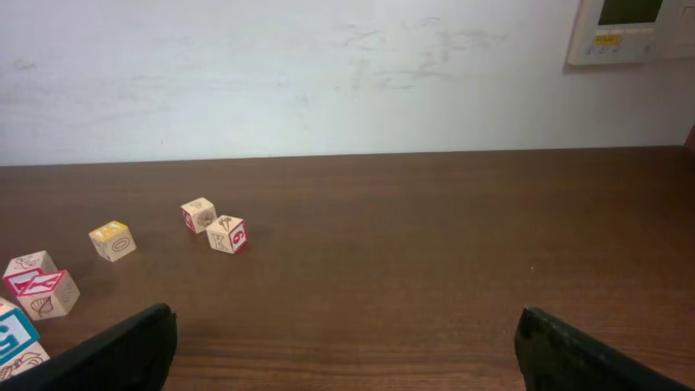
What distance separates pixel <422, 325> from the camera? 305 millimeters
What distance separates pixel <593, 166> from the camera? 566 millimeters
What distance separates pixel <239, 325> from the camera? 312 millimeters
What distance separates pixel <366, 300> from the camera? 333 millimeters
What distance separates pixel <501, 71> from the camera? 571 millimeters
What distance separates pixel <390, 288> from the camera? 346 millimeters
